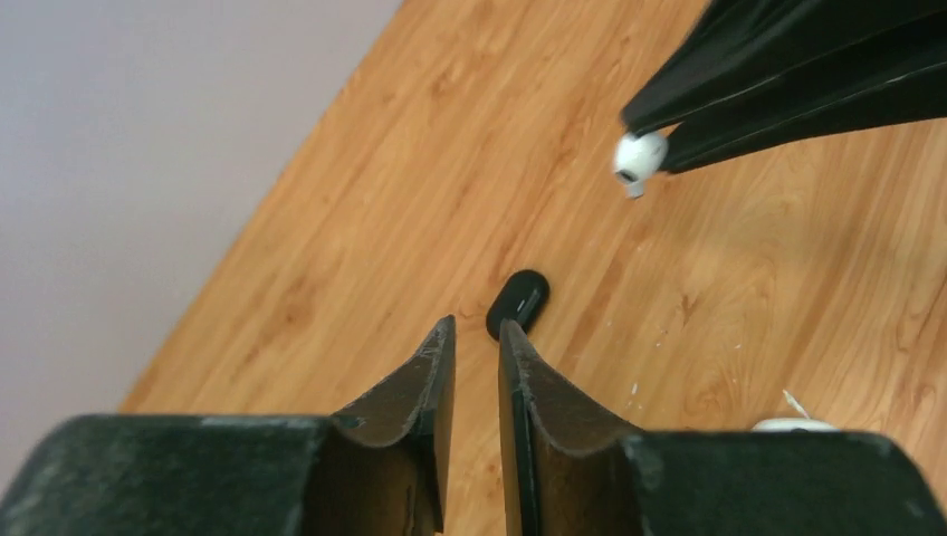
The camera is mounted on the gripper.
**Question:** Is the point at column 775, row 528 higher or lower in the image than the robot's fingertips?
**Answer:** Lower.

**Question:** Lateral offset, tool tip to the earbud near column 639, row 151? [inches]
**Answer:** 1.9 inches to the right.

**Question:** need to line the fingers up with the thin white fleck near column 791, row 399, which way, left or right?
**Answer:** Right.

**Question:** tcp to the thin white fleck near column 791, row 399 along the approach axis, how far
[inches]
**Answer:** Roughly 2.2 inches.

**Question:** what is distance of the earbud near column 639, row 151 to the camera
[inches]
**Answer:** Roughly 5.7 inches.

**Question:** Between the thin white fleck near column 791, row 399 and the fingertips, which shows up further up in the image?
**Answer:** The fingertips.

